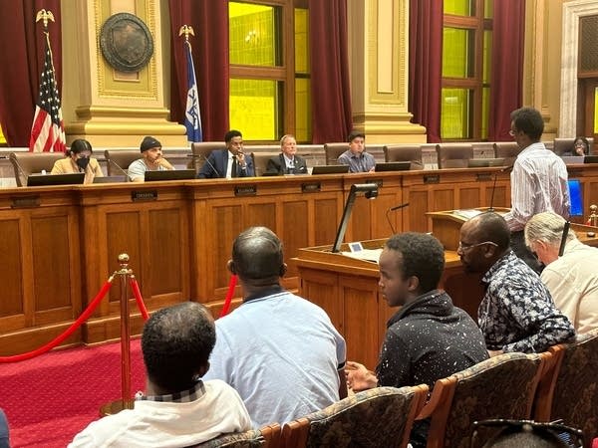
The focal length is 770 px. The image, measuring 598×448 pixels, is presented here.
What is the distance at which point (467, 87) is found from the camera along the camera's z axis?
11602 millimetres

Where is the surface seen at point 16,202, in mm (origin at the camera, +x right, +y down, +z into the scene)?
(-1694, -128, 4629)

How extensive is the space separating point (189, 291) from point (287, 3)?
5.34 metres

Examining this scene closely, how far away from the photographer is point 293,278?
5996 mm

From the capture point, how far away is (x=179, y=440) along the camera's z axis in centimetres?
147

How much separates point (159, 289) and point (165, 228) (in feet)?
1.37

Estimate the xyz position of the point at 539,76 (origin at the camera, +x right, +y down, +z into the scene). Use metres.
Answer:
(3.70, -2.28, 11.88)

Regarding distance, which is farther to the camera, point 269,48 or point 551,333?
point 269,48

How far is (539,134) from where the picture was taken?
3857mm

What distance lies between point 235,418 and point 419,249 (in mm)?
997

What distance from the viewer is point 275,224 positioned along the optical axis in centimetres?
583

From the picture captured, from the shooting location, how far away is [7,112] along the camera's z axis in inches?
285

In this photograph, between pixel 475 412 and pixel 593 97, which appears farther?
pixel 593 97

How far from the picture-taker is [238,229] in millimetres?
5609

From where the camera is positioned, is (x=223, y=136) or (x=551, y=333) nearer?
(x=551, y=333)

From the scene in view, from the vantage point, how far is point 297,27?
9828 mm

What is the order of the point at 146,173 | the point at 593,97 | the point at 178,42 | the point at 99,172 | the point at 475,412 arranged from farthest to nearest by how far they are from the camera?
1. the point at 593,97
2. the point at 178,42
3. the point at 99,172
4. the point at 146,173
5. the point at 475,412

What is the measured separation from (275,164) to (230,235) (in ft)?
7.61

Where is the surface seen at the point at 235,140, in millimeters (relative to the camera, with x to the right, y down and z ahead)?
(-592, -778, 7223)

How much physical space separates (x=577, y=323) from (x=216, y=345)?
150cm

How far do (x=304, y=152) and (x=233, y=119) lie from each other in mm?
956

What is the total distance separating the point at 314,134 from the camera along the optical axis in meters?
9.58

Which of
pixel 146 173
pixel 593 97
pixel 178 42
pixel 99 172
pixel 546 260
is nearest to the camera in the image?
pixel 546 260
